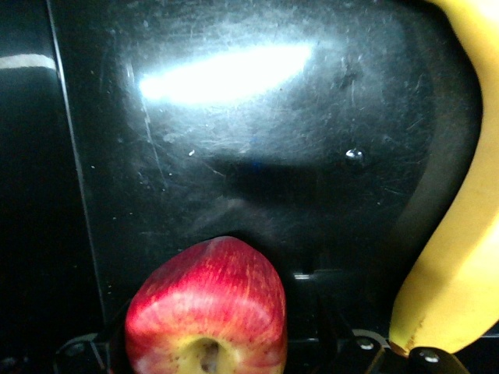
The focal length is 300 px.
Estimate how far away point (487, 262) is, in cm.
12.8
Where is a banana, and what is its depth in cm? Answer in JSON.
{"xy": [446, 305], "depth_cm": 13.7}
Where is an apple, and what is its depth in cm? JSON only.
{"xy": [207, 313], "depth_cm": 11.0}
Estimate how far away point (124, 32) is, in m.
0.150
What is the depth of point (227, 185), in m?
0.164
